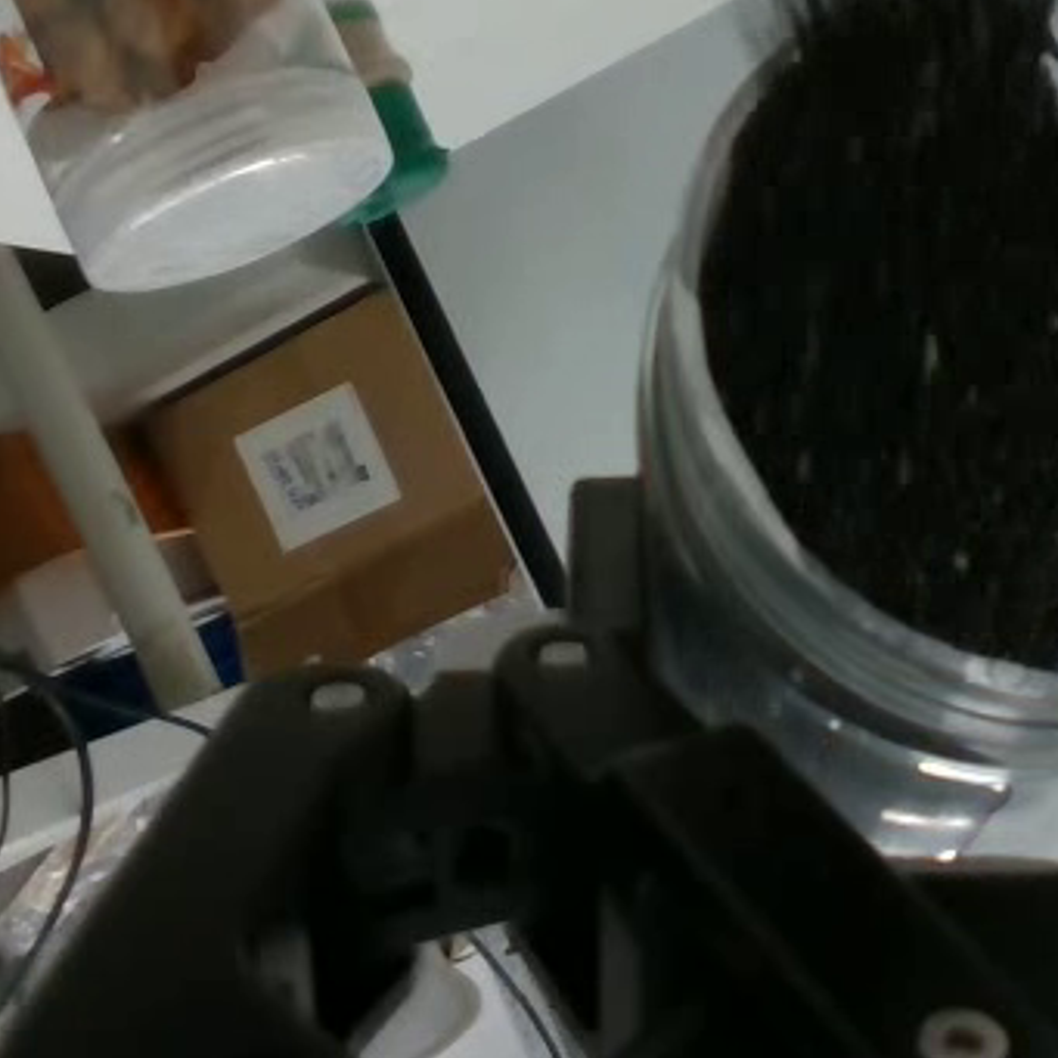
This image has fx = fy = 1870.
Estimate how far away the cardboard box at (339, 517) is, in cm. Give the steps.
True size ~ 23.5 cm
Edge pixels: (267, 354), (394, 640)
Size in the image = sqrt((394 - 267)**2 + (640 - 354)**2) = 313 px
Distance from the camera = focal length * true size / size in the image = 1870 * 23.5 / 313 = 140.4 cm
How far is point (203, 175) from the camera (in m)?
0.345
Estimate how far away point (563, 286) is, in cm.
97.6
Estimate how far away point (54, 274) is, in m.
1.430
